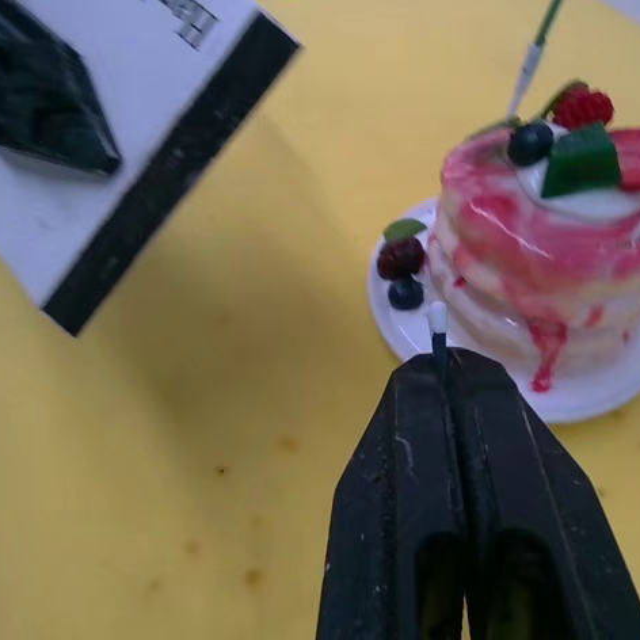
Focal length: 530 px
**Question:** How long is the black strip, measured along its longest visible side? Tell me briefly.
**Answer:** Approximately 7.9 cm.

